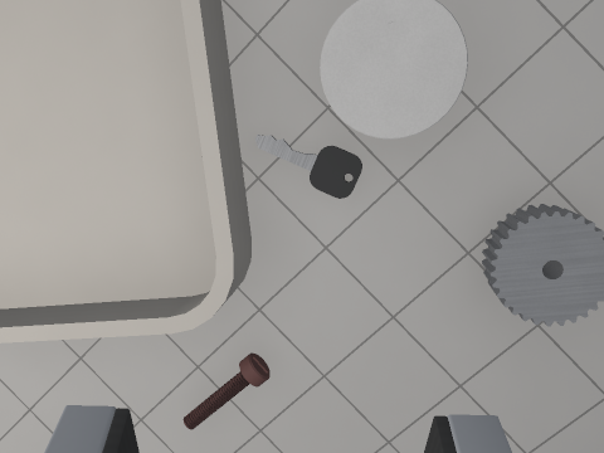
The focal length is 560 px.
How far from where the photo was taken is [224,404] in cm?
28.8

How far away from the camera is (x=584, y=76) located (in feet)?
0.780

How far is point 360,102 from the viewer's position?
20.4cm

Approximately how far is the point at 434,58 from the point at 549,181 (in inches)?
3.45

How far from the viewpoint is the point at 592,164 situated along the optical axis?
0.799 ft

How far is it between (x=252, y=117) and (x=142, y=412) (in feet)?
0.542

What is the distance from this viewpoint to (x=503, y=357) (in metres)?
0.264

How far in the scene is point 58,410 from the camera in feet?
0.992

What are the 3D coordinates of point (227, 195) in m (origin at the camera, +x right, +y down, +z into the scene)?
(-0.032, -0.013, 0.235)

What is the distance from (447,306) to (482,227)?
0.040m

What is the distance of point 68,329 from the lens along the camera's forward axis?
0.254m

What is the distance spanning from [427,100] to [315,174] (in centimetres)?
7.1

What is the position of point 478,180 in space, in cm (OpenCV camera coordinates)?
(7.8, -2.0, 25.1)

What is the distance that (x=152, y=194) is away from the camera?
0.885 ft

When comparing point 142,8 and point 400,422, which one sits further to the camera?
point 400,422
